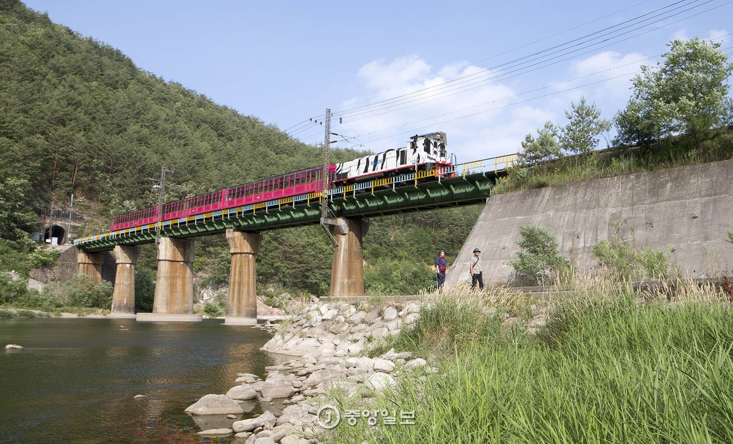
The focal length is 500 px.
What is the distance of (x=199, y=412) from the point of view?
35.9ft

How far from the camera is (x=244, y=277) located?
166ft

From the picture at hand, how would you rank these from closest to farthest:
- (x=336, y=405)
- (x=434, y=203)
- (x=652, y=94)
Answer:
1. (x=336, y=405)
2. (x=652, y=94)
3. (x=434, y=203)

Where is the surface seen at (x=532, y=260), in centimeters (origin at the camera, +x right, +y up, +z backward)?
(616, -142, -1852)

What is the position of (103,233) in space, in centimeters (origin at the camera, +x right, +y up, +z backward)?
(-4052, -173, -7681)

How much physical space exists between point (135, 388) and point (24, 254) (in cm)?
6094

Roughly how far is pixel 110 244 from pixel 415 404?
2690 inches

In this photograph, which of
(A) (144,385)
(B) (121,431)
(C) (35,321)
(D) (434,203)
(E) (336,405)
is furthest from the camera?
(C) (35,321)

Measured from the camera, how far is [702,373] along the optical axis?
463 cm

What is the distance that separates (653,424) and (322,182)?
120ft

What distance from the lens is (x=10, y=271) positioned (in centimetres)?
5653

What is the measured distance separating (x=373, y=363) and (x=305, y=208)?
30874 mm

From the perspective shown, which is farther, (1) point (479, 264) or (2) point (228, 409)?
(1) point (479, 264)

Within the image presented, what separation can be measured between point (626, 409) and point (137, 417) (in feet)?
33.2

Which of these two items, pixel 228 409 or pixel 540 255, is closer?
pixel 228 409

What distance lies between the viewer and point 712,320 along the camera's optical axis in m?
6.56

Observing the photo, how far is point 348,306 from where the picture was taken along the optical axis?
21.0 metres

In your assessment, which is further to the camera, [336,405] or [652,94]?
[652,94]

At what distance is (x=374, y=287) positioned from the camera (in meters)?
23.2

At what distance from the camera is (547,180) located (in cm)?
2330

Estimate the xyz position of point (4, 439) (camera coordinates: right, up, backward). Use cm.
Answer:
(-653, -392, -899)

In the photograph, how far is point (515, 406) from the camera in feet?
15.9

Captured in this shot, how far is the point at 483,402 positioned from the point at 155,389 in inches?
477
